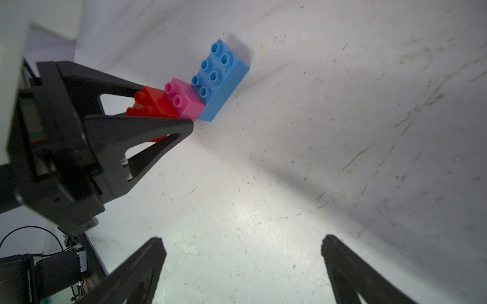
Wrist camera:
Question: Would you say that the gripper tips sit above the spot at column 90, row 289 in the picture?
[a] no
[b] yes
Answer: [b] yes

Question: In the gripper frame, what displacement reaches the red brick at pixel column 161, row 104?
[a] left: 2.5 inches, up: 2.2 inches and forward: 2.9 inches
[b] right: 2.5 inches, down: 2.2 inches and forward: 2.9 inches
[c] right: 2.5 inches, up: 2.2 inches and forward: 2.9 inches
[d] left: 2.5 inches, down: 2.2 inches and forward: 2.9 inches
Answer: [a] left: 2.5 inches, up: 2.2 inches and forward: 2.9 inches

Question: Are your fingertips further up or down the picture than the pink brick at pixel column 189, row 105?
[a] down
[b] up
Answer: [a] down

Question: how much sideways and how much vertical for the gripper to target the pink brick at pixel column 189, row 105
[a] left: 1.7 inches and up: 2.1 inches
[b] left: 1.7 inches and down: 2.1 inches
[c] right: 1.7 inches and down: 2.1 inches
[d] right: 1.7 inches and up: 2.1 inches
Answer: [a] left: 1.7 inches and up: 2.1 inches

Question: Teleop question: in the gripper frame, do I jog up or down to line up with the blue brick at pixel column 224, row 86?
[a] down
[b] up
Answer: [b] up

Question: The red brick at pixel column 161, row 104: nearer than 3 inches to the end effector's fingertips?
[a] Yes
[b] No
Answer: [b] No

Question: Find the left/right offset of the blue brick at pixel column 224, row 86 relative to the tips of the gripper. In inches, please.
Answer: left: 0.6 inches

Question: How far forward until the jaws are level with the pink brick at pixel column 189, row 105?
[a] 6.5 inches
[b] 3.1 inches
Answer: [b] 3.1 inches

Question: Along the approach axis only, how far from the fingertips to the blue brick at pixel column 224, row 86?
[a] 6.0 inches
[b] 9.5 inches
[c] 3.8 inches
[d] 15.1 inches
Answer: [c] 3.8 inches

